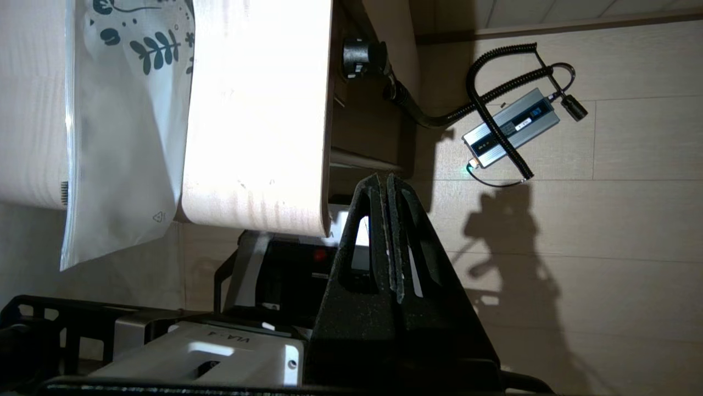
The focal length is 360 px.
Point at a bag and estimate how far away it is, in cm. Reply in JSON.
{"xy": [130, 37], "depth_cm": 24.1}
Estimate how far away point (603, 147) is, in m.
0.876
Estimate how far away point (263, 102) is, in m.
0.285
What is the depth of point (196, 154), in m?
0.302
